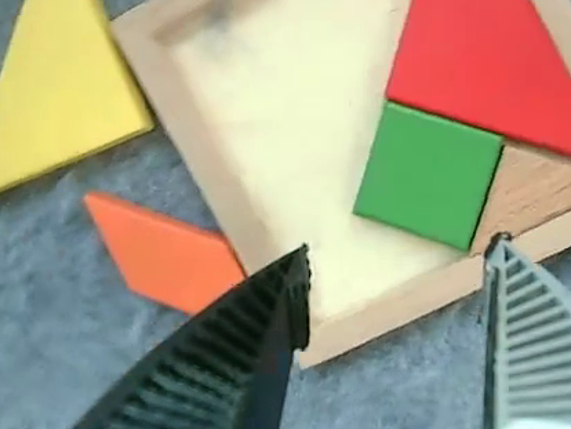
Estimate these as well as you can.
With the gripper opened to 0.02 metres, will the green square near (431, 167) fit between the fingers? Return a boolean.
Answer:
False
From where this photo was taken, how far away is the green square near (431, 167)? [m] Round it.
Answer:
Around 0.18 metres.
